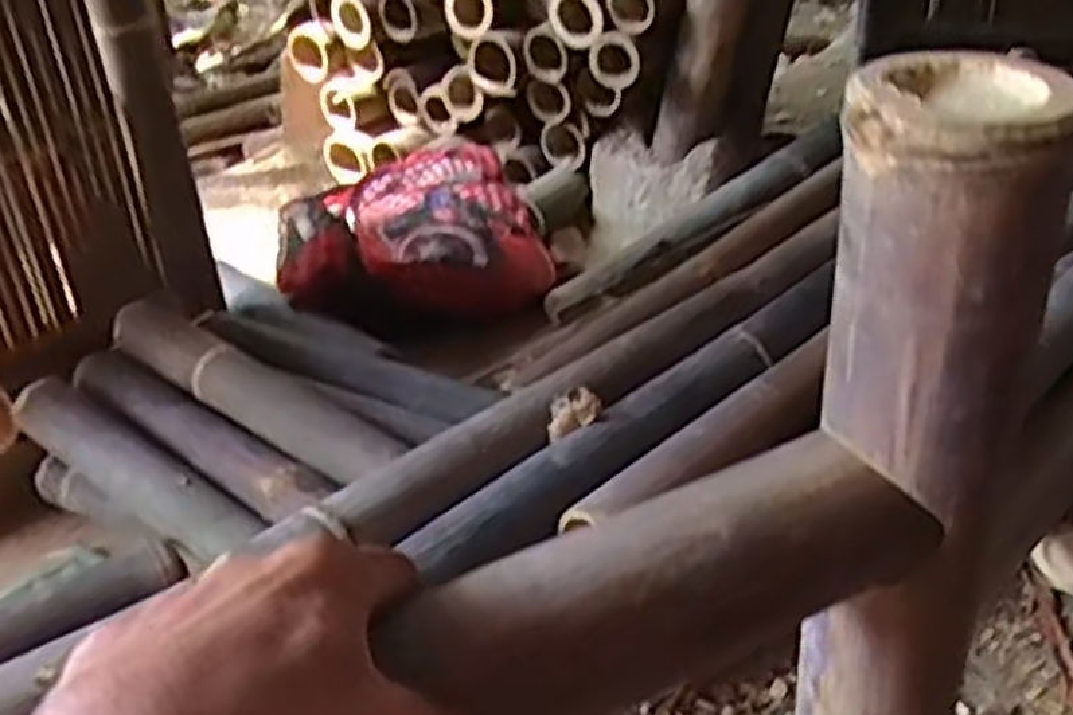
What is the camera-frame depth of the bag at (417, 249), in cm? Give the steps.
Edges: (276, 271), (558, 271)
True span parallel to the image plane ~ 38.2 cm
Span in the image = 558 - 276 = 282 px
Focal length ~ 1060 px
Distance from the camera = focal length * true span / span in the image = 1060 * 38.2 / 282 = 143.6 cm
